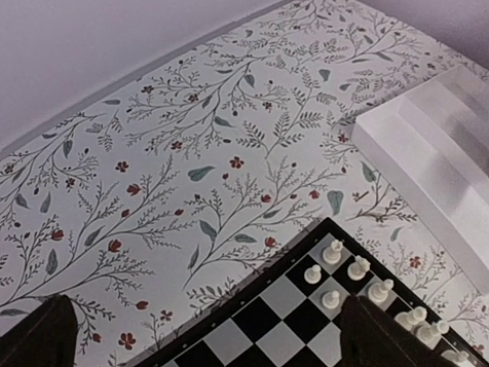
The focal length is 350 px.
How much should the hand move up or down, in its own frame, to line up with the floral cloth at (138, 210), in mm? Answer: Down 149 mm.
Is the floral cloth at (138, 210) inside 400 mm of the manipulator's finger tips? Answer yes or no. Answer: Yes.
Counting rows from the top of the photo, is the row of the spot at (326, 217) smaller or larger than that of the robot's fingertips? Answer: Smaller.
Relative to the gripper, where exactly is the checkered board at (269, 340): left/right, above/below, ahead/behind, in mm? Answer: Right 54 mm, down 183 mm, forward 104 mm.
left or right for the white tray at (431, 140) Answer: Right.
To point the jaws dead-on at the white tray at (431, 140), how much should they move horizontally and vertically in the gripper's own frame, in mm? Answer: Right 297 mm, down 83 mm.
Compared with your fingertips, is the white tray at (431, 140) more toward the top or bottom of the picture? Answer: Top.
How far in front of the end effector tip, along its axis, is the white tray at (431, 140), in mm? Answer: 300 mm.
